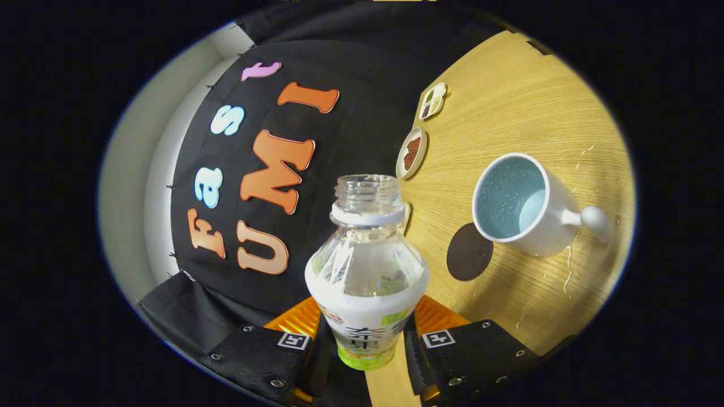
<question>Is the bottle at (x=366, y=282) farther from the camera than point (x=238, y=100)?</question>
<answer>No.</answer>
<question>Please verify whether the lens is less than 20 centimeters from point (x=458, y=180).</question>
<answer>No.</answer>
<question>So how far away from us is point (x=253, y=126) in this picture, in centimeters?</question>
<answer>67.1</answer>
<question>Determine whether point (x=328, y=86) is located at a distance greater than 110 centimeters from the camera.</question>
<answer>No.</answer>
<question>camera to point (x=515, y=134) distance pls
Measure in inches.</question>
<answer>7.4</answer>
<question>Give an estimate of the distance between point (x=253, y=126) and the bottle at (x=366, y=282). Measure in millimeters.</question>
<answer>949</answer>
